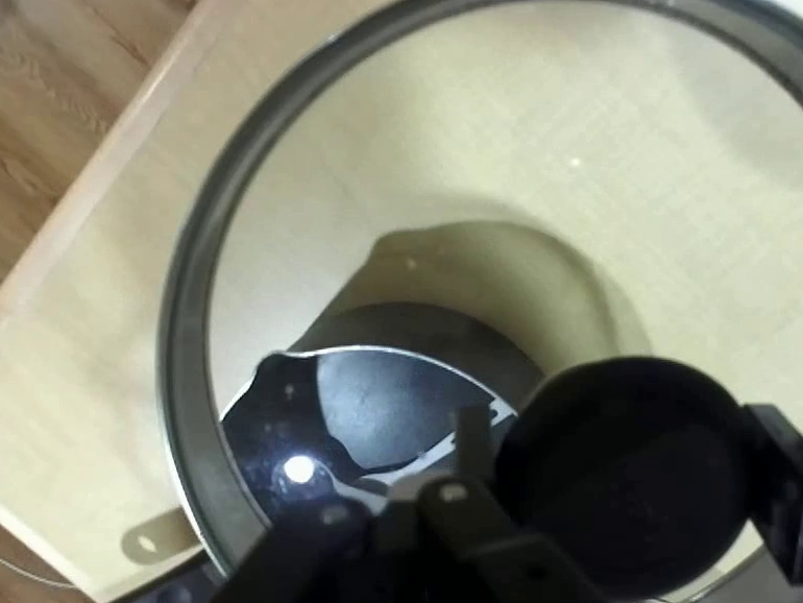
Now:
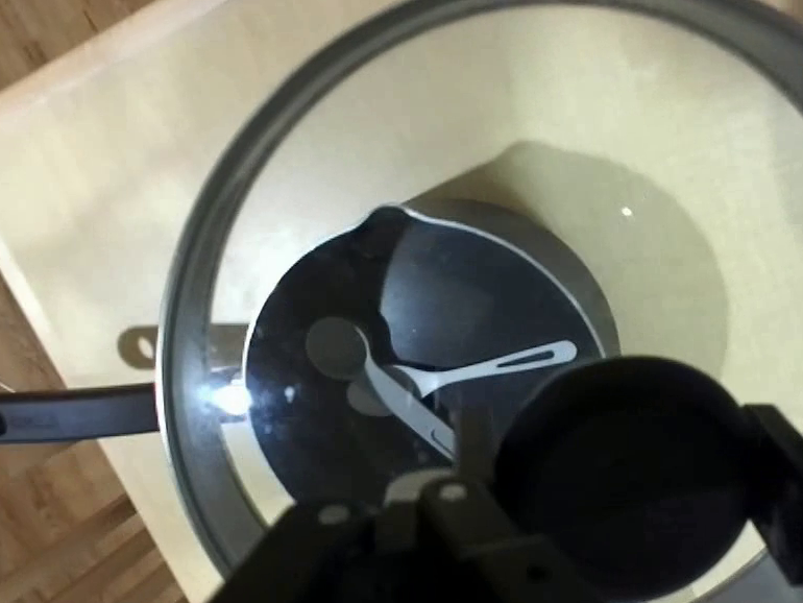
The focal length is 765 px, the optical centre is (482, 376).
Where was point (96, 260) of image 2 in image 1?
[74, 484]
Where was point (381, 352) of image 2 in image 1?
[346, 470]
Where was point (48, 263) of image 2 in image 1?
[36, 502]
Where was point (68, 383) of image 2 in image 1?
[95, 598]
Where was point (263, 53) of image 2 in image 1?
[132, 254]
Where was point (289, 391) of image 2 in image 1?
hidden
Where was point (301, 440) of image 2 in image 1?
hidden
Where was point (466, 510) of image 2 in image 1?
on the gripper
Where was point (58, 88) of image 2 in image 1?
out of view
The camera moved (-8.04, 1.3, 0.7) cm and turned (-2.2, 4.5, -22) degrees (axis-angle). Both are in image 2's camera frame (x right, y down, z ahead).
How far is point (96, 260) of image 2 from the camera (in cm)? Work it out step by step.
In image 1: (74, 484)
Lens distortion: small
Without the rotation = (74, 484) rotated by (2.2, -4.5, 22) degrees = (-11, 280)
Disparity in x = -11 - 96 = -107 px
Pixels from centre = -11 - 482 = -493 px
Depth = (focal length · move right - pixels from centre · move ahead) / disparity = (765 · (-8.04) - (-493) · 0.7) / (-107) = (-6150.6 - (-345.1)) / (-107) = -5805.5 / (-107) = 54.3 cm
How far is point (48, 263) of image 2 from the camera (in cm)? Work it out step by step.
In image 1: (36, 502)
Lens distortion: small
Without the rotation = (36, 502) rotated by (2.2, -4.5, 22) degrees = (-57, 282)
Disparity in x = -57 - 48 = -105 px
Pixels from centre = -57 - 482 = -539 px
Depth = (focal length · move right - pixels from centre · move ahead) / disparity = (765 · (-8.04) - (-539) · 0.7) / (-105) = (-6150.6 - (-377.3)) / (-105) = -5773.3 / (-105) = 55.0 cm
